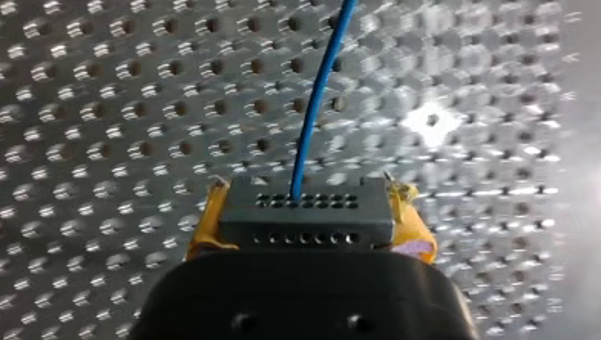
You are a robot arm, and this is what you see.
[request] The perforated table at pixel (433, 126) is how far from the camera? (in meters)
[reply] 0.25 m
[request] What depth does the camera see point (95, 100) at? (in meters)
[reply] 0.24 m
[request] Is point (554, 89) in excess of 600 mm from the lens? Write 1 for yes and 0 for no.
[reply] 0
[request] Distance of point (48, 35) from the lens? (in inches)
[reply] 9 in
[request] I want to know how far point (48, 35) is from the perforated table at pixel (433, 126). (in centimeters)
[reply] 20 cm
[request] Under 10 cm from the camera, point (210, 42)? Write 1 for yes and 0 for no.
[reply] 0
